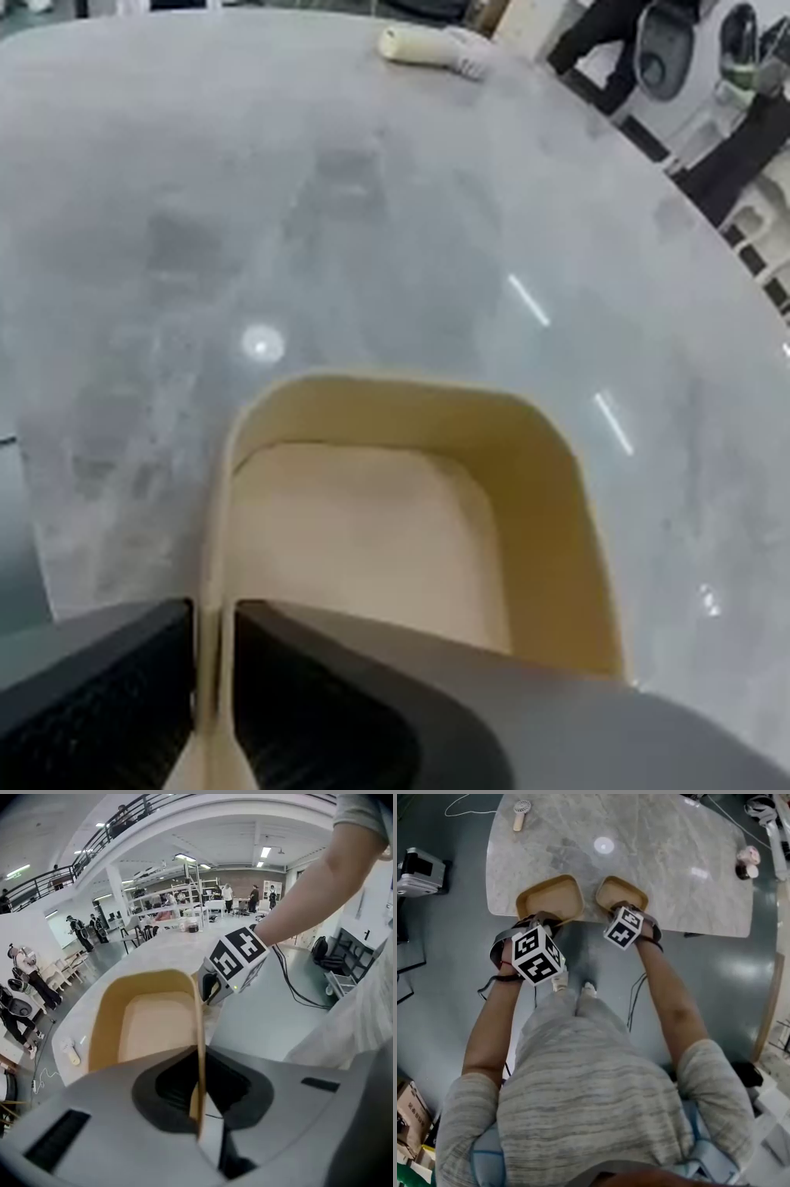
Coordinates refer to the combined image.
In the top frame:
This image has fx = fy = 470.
- what depth is the surface at (217,285) at
[meters] Round it.
= 0.18
- Please determine how far apart the surface at (89,60) and the surface at (217,285) are. [meters] Round it.
= 0.22
- Given 0.2 metres, is the surface at (195,301) nearer the camera than that? Write 1 for yes and 0 for no.
= 1
- Depth check: is the surface at (89,60) in front of the surface at (107,687) from the camera's point of view? Write 1 for yes and 0 for no.
= 0
- Q: distance between the surface at (395,550) and the surface at (145,467)? [meters] Round it.
= 0.09
- Could you estimate how far the surface at (202,70) is from the camera? [meters] Round it.
= 0.26
- How far apart, point to point, are the surface at (202,70) and the surface at (195,301)? [meters] Round it.
= 0.21
